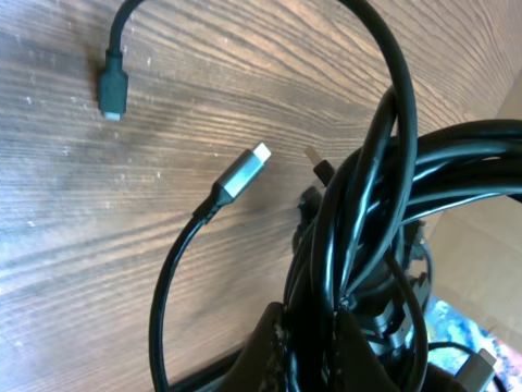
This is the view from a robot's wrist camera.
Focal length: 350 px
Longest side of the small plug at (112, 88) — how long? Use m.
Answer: Approximately 0.032 meters.
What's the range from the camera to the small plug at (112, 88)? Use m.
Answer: The depth is 0.172 meters.
